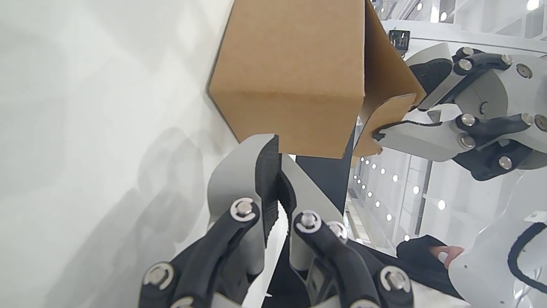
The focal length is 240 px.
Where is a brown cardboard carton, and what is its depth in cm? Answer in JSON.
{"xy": [285, 77], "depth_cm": 12.6}
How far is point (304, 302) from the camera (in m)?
0.757
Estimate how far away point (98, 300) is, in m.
0.072
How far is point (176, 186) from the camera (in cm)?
11.1
